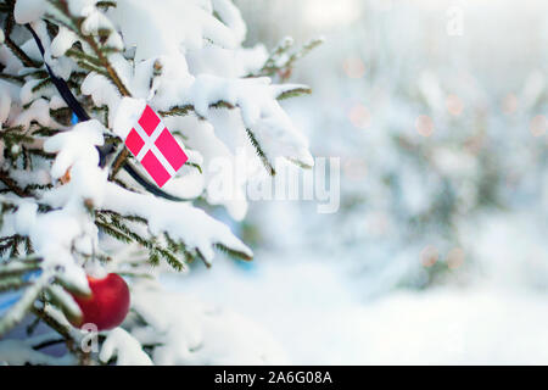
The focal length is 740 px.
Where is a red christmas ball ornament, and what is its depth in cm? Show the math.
Position in the image: (104, 302)
Edges: (80, 327), (122, 278)
Span in the image = √((122 − 80)² + (327 − 278)²) = 65 px
Real span ≈ 6.5 cm
Depth = focal length × real span ÷ span in the image = 740 × 6.5 ÷ 65 = 74.0 cm
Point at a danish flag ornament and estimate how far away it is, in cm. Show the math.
Position in the image: (155, 146)
Edges: (140, 116), (171, 177)
Span in the image = √((171 − 140)² + (177 − 116)²) = 68 px
Real span ≈ 7.0 cm
Depth = focal length × real span ÷ span in the image = 740 × 7.0 ÷ 68 = 76.2 cm
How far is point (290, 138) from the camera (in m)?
0.696
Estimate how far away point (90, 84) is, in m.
0.785
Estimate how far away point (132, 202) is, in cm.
76.0
